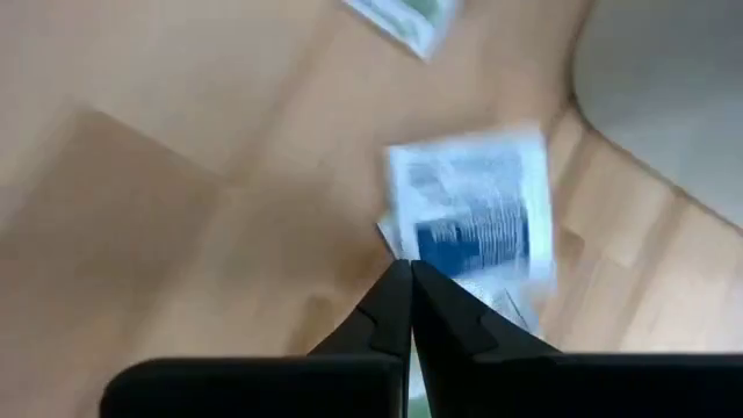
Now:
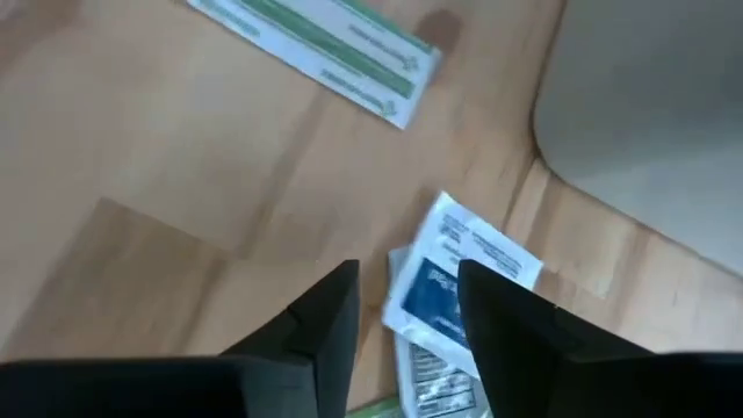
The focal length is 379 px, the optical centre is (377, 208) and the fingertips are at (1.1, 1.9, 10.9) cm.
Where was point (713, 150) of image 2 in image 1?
out of view
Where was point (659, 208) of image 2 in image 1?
[703, 170]
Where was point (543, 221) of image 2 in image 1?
[571, 181]
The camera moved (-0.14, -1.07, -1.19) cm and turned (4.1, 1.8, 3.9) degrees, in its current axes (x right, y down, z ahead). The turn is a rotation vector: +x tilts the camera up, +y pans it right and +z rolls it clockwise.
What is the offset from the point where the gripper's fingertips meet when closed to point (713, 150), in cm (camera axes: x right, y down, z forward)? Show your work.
Same point in image 1: out of view, so can't triangulate
Depth by eye ≈ 9.7 cm
Right of the camera = (x − centre x) × depth ÷ focal length = (713 − 377) × 9.7 ÷ 379 = 8.6 cm
Down from the camera = (y − centre y) × depth ÷ focal length = (150 − 208) × 9.7 ÷ 379 = -1.5 cm
Offset = (right, down, depth) − fingertips = (8.6, -1.5, 9.7) − (1.1, 1.9, 10.9) = (7.5, -3.4, -1.2) cm
If I closed now, would that point be between the fingertips? no
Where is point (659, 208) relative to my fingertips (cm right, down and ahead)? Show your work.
Same point in image 1: (703, 170)
Lens distortion: small
With the camera's turn undone = (703, 170) rotated by (-4.1, -1.8, -3.9) degrees = (679, 177)
Disparity in y = 177 − 208 = -31 px
Pixels from centre = 177 − 208 = -31 px
Depth = (focal length × move down − pixels from centre × move ahead) ÷ disparity = (379 × (-1.07) − (-31) × (-1.19)) ÷ (-31) = (-405.53 − 36.89) ÷ (-31) = -442.42 ÷ (-31) = 14.3 cm
Right of the camera ≈ 10.8 cm
Down from the camera ≈ 0.0 cm
Offset = (right, down, depth) − fingertips = (10.8, 0.0, 14.3) − (1.1, 1.9, 10.9) = (9.7, -1.9, 3.4) cm
If I closed now, would that point be between the fingertips? no
